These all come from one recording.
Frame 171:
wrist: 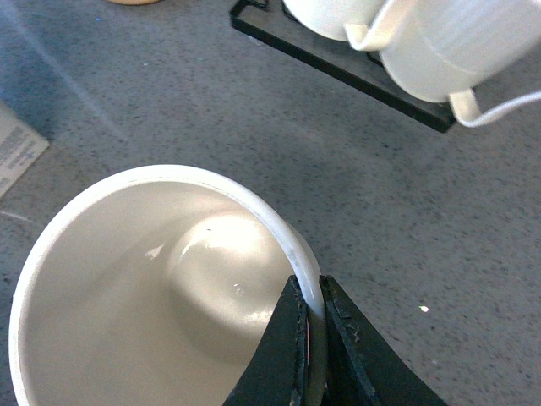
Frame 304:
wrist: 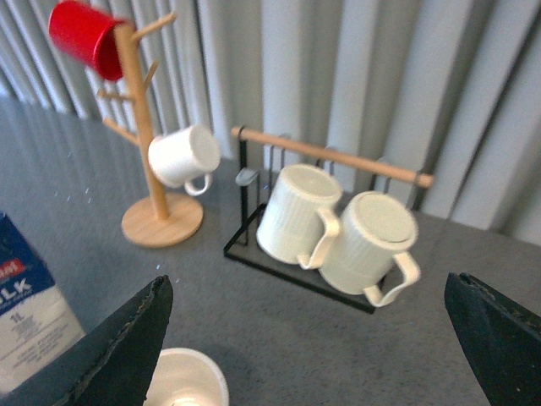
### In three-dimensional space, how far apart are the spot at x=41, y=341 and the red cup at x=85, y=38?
0.311 metres

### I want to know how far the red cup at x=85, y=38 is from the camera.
0.352 metres

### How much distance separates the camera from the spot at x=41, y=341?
0.323 metres

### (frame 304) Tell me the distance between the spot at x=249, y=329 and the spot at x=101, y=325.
0.354 metres

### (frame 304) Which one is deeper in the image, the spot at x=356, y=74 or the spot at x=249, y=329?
The spot at x=356, y=74

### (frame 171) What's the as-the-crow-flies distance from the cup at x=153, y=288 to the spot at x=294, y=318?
0.099 metres

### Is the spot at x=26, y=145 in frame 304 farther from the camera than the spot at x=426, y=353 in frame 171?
Yes

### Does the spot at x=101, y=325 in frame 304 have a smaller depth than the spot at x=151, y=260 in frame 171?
Yes

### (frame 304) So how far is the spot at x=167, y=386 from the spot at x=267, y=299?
0.164 metres

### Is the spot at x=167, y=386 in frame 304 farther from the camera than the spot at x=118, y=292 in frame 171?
Yes

